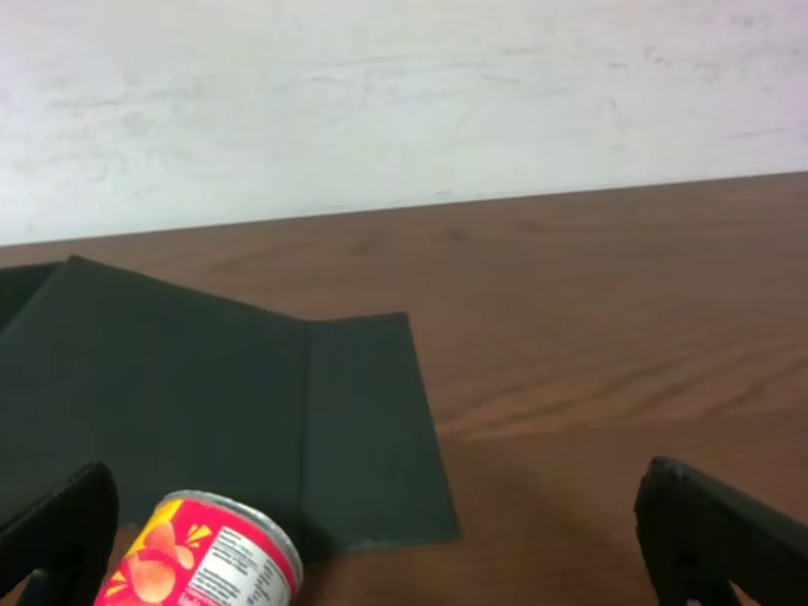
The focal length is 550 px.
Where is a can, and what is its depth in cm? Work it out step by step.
Position in the image: (211, 556)
Edge pixels: (128, 548), (295, 548)
Apparent size = 295 - 128 = 167 px
True size ≈ 6.2 cm
Depth = focal length · true size / apparent size = 550 · 6.2 / 167 = 20.4 cm
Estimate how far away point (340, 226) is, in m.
0.580
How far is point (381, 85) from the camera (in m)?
0.553
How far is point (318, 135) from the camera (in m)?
0.576
